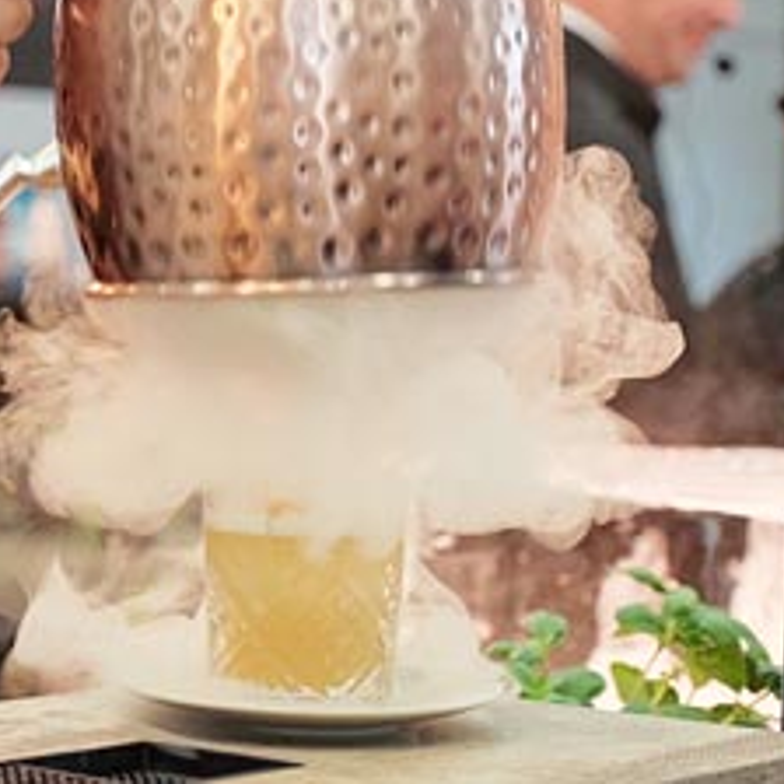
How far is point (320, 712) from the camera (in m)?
1.169
